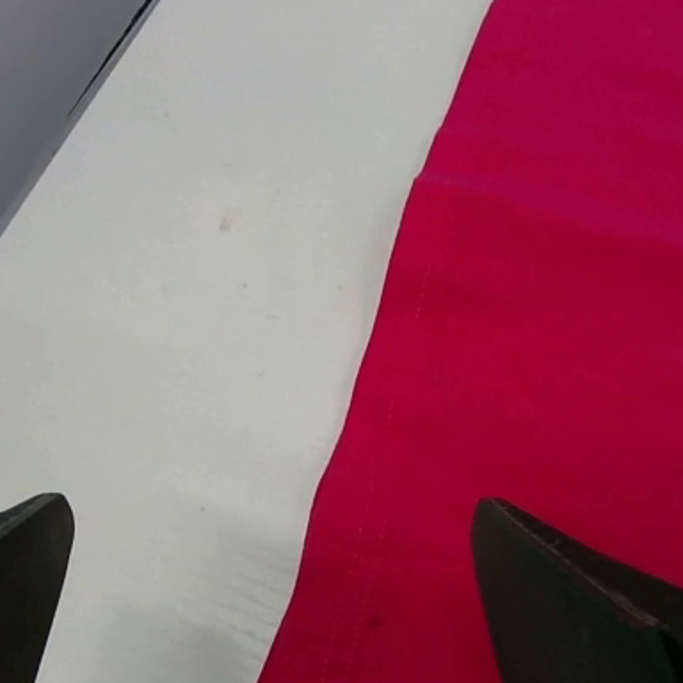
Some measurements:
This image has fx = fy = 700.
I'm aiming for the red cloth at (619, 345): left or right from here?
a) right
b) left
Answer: a
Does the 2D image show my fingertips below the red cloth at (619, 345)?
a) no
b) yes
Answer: b
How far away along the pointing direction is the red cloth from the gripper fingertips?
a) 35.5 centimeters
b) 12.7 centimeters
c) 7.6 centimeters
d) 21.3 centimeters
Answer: c
